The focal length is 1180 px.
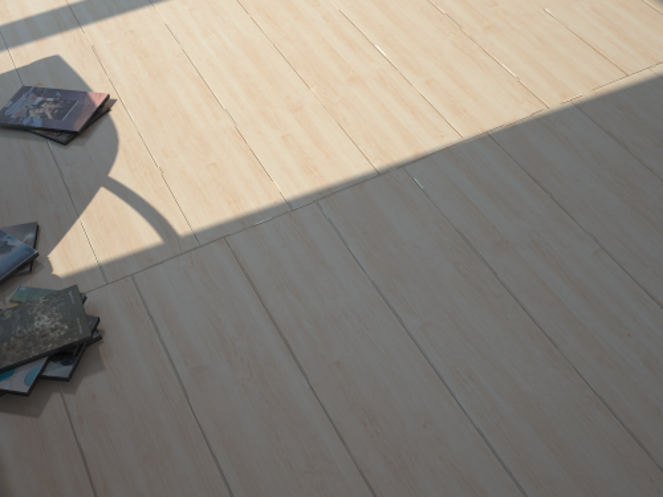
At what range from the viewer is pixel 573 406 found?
7.92ft

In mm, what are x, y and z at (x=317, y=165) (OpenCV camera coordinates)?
(-37, -222, 3113)

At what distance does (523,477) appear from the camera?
7.56 ft

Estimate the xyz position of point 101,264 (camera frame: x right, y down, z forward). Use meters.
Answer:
(-0.58, 0.04, 2.94)

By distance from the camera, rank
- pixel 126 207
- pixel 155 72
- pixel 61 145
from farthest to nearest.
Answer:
pixel 155 72 > pixel 61 145 > pixel 126 207

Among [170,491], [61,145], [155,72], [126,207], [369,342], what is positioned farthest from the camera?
[155,72]

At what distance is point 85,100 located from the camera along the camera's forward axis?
3.46m

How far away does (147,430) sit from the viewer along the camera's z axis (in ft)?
8.28

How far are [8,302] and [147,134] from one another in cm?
73

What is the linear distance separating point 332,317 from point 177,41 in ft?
4.51

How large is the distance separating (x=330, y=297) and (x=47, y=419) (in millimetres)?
693

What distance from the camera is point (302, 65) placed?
11.4ft

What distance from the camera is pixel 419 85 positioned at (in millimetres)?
3313

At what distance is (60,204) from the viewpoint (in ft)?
10.3

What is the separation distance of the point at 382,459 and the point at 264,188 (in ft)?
3.08

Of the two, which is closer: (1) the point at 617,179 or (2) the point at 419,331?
(2) the point at 419,331

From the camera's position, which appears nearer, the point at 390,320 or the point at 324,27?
the point at 390,320

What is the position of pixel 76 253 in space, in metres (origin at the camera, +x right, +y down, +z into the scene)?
(-0.65, 0.01, 2.99)

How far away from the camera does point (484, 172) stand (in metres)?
2.99

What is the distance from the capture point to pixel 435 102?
3.24m

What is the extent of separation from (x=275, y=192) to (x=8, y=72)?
1.18 m

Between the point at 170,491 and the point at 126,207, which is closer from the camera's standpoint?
the point at 170,491

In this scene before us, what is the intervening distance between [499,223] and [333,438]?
0.72 meters
